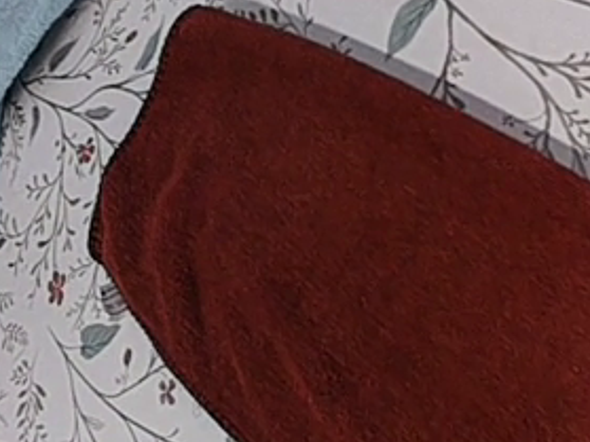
[INFO] the point at x=187, y=106 range from camera: 13 inches
[INFO] deeper of the point at x=343, y=87 and the point at x=544, y=216: The point at x=343, y=87
[INFO] camera depth of the point at x=292, y=440: 10 inches
[INFO] proximity winner the point at x=168, y=193 vs the point at x=32, y=11: The point at x=168, y=193
